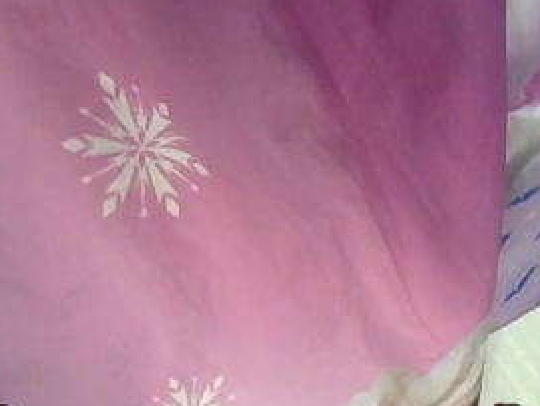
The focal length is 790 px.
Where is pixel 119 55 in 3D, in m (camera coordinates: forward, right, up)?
(0.222, -0.041, 0.040)

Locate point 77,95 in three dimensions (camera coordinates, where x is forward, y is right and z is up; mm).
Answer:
(226, -54, 30)

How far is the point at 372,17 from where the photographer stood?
8.66 inches

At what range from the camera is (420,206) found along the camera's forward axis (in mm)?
239

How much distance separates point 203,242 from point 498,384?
4.55 inches

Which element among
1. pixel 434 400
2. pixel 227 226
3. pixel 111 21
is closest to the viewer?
pixel 111 21

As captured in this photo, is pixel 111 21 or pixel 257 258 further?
pixel 257 258

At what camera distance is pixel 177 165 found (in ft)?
0.77

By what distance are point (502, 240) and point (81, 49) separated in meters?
0.14

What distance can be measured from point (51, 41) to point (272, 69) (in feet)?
0.20

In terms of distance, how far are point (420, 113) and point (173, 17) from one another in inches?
2.88

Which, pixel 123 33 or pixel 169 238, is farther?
pixel 169 238

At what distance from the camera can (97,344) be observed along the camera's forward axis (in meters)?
0.26

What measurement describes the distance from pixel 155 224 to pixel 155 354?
4.7 centimetres

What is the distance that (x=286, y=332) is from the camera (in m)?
0.26

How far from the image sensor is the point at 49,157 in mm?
231

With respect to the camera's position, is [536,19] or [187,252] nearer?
[536,19]

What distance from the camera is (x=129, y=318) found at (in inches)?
9.92

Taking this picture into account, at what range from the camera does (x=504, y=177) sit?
0.769ft

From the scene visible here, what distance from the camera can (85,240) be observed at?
24.1cm

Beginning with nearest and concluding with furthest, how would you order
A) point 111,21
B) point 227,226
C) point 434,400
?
point 111,21 → point 227,226 → point 434,400

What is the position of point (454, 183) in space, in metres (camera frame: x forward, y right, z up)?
(0.234, 0.054, 0.005)
